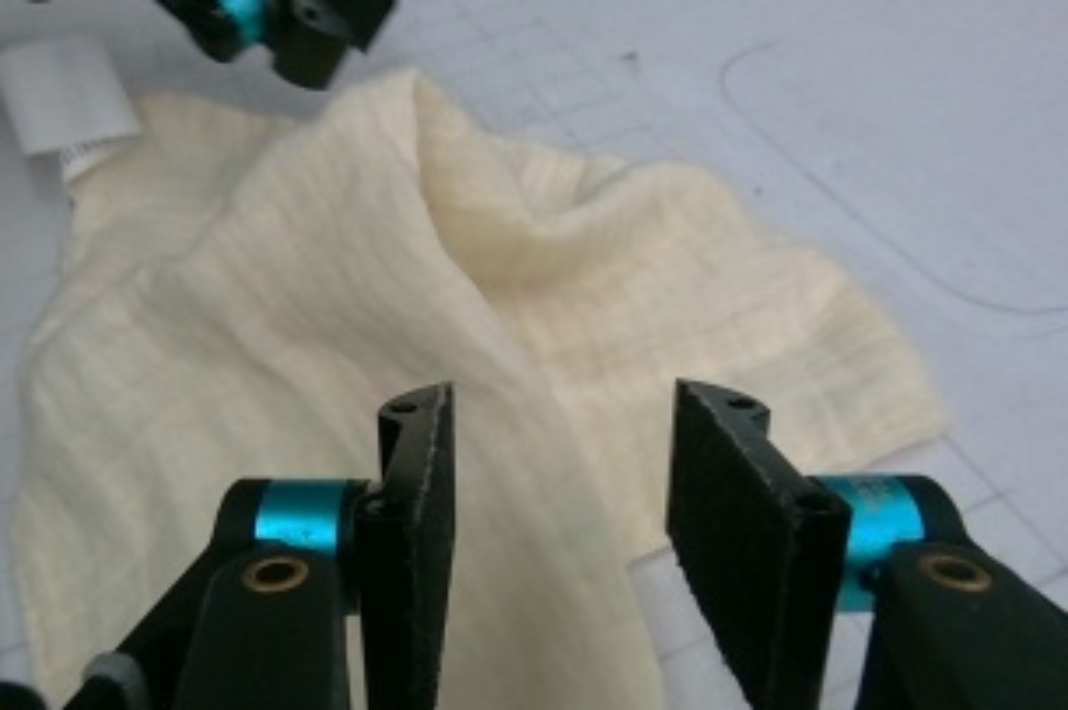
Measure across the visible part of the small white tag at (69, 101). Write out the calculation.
Real span ≈ 3.5 cm
Endpoints: (14, 125), (117, 81)
Span in pixels = √((117 − 14)² + (125 − 81)²) = 112 px
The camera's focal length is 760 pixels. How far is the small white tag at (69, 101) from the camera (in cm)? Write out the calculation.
Depth = focal length × real span ÷ span in pixels = 760 × 3.5 ÷ 112 = 23.8 cm
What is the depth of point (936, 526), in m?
0.07
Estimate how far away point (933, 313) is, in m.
0.20
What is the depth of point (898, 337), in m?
0.20
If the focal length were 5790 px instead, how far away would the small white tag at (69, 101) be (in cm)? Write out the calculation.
Depth = focal length × real span ÷ span in pixels = 5790 × 3.5 ÷ 112 = 180.9 cm
